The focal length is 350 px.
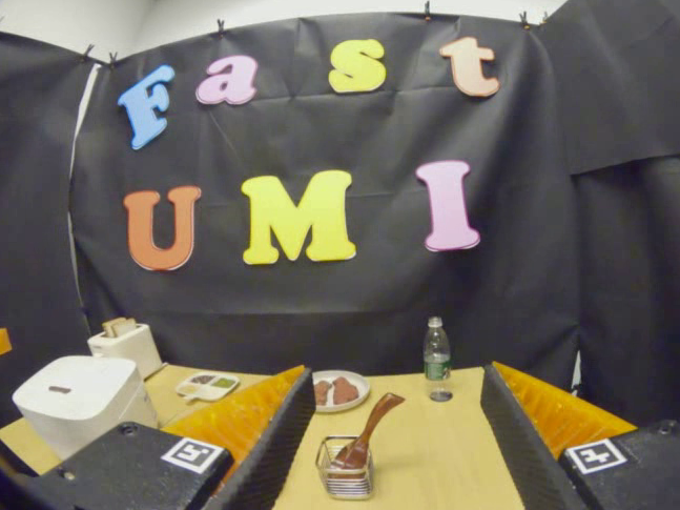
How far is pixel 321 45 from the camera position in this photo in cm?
103.9

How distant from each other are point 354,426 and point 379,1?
5.468ft

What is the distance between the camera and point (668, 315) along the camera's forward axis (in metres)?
0.524

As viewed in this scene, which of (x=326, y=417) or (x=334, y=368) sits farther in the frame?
(x=334, y=368)

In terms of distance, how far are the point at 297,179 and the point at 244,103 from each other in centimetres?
40.1

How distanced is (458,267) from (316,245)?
0.446m

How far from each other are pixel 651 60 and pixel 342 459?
4.190ft

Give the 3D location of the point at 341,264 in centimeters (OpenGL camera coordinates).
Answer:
(0.2, -3.4, -105.0)

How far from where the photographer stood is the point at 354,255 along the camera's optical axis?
104.4 centimetres

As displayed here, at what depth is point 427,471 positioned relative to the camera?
1.531ft

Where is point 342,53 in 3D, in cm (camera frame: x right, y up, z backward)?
(-2.6, 82.0, -102.4)

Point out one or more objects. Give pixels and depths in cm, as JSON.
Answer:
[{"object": "wooden spoon", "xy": [369, 428], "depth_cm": 45.6}, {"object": "chopstick holder", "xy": [346, 475], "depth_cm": 43.0}]

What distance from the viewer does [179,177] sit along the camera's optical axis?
3.622ft

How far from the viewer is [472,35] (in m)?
0.975

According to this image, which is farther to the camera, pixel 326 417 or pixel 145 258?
pixel 145 258

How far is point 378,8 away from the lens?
3.377 feet

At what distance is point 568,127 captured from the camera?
0.879m
